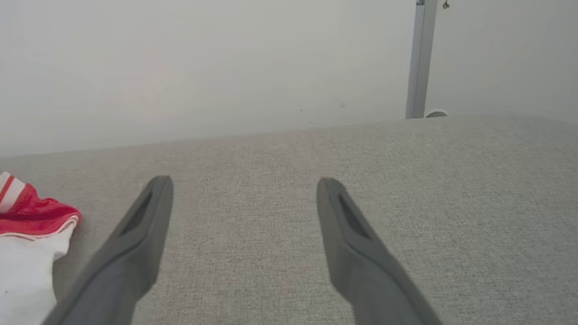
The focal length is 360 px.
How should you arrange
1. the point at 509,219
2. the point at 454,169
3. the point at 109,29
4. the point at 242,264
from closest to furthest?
the point at 242,264 < the point at 509,219 < the point at 454,169 < the point at 109,29

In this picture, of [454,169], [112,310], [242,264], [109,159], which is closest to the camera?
[112,310]

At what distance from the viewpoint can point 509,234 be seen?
0.258 metres

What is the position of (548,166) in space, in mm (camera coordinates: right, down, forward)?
(212, 2, 326)

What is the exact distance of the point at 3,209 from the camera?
0.849 feet

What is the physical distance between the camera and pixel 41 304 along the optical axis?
0.194 metres

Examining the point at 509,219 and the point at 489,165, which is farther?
the point at 489,165

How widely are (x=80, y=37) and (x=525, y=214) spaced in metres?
0.532

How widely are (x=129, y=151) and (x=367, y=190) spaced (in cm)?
25.6

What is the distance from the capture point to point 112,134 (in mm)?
543

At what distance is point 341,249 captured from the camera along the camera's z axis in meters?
0.088

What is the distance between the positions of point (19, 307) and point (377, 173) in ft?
0.872

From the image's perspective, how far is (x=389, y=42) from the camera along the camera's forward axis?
528 mm

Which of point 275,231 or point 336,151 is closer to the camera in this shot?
point 275,231

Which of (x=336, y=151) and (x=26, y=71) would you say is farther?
(x=26, y=71)

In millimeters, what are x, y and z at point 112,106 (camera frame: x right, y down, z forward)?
(-267, -83, 520)

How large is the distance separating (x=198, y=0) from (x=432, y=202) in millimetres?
376

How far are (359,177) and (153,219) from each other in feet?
0.805

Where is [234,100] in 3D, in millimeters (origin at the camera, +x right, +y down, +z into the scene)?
(-82, -94, 541)

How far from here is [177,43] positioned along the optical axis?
486 millimetres

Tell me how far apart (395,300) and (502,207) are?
0.244 m

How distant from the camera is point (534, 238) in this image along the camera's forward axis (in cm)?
25.5

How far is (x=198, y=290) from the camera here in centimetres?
22.2
